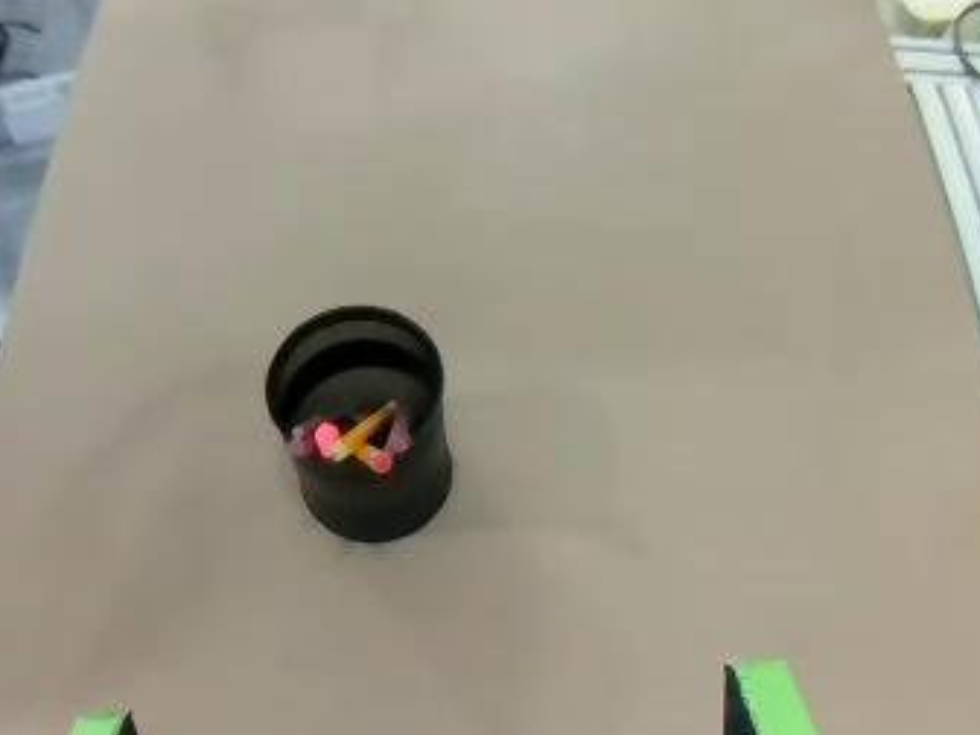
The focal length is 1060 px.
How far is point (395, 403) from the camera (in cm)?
51.5
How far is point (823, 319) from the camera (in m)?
0.594
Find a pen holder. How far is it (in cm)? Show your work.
Pixel: (351, 360)
Edge pixels: (347, 307), (368, 539)
Apparent span = √((368 − 347)² + (539 − 307)²) = 233 px
Actual span ≈ 11.9 cm
Distance = focal length × actual span ÷ apparent span = 1060 × 11.9 ÷ 233 = 54.1 cm
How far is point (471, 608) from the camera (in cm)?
53.1
